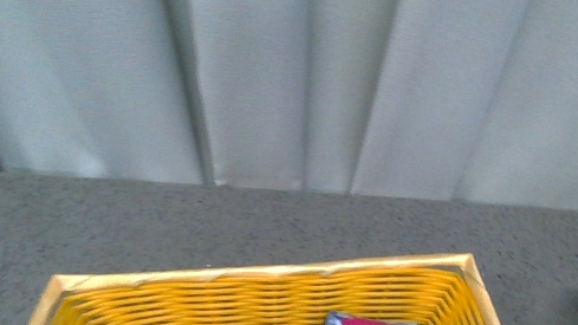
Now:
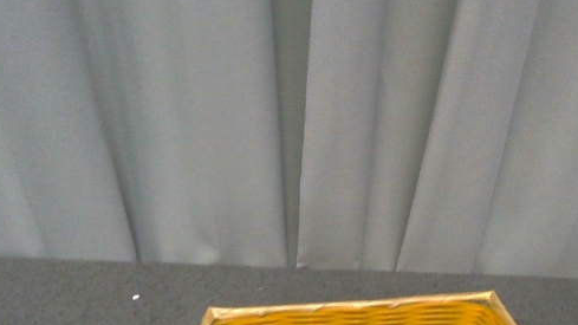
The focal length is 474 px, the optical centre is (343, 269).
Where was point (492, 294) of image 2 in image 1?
[468, 259]
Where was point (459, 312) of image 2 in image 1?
[419, 282]
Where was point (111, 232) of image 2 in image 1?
out of view
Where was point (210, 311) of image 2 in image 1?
[58, 280]
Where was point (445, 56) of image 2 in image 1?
out of view
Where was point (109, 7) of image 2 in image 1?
out of view
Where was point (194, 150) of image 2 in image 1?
[27, 10]
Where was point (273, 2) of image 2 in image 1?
out of view
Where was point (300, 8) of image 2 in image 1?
out of view
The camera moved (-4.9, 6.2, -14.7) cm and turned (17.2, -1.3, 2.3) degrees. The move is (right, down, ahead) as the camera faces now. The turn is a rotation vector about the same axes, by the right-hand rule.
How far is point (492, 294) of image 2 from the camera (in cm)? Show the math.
In image 1: (468, 259)
Lens distortion: small
With the camera's turn undone = (468, 259) rotated by (-17.2, 1.3, -2.3) degrees = (487, 400)
Shift in y = 400 − 294 = 106 px
Pixels from centre = 400 − 269 = 131 px
Depth = (focal length × move down − pixels from centre × move ahead) ÷ shift = (474 × 6.2 − 131 × (-14.7)) ÷ 106 = (2938.8 − (-1925.7)) ÷ 106 = 4864.5 ÷ 106 = 45.9 cm
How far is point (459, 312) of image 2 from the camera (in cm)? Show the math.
In image 1: (419, 282)
Lens distortion: small
With the camera's turn undone = (419, 282) rotated by (-17.2, 1.3, -2.3) degrees = (438, 427)
Shift in y = 427 − 312 = 115 px
Pixels from centre = 427 − 269 = 158 px
Depth = (focal length × move down − pixels from centre × move ahead) ÷ shift = (474 × 6.2 − 158 × (-14.7)) ÷ 115 = (2938.8 − (-2322.6)) ÷ 115 = 5261.4 ÷ 115 = 45.8 cm
